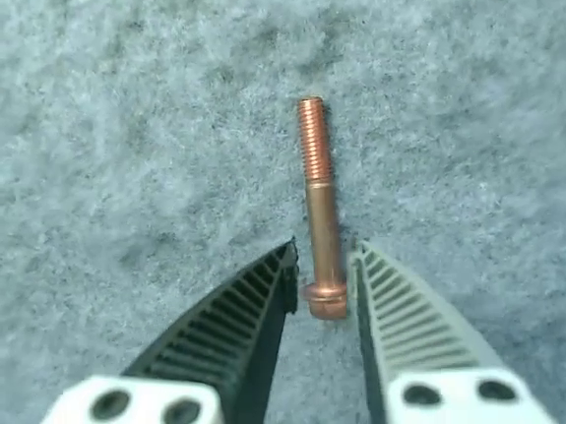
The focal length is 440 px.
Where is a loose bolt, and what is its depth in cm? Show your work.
Location: (317, 201)
Edge pixels: (319, 97), (326, 319)
Size in the image = √((326 − 319)² + (319 − 97)²) = 222 px
Actual size ≈ 7.4 cm
Distance from the camera = focal length × actual size / size in the image = 440 × 7.4 / 222 = 14.7 cm
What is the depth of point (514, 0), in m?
0.149
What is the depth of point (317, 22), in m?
0.150
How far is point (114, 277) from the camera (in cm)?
16.0
